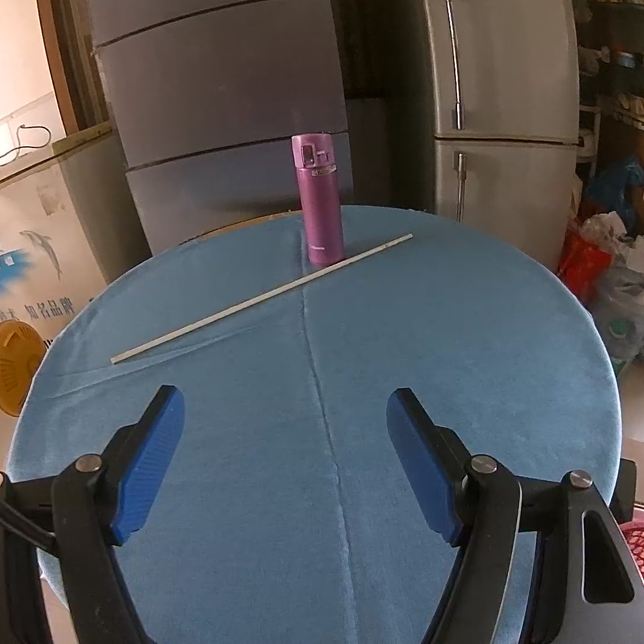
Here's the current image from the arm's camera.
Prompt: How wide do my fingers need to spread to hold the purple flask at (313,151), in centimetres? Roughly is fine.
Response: 6 centimetres

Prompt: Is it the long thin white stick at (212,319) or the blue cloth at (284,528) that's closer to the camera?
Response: the blue cloth

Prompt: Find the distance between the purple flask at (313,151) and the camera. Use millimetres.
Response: 502 millimetres

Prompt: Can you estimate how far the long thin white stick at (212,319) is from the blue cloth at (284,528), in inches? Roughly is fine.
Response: 13 inches

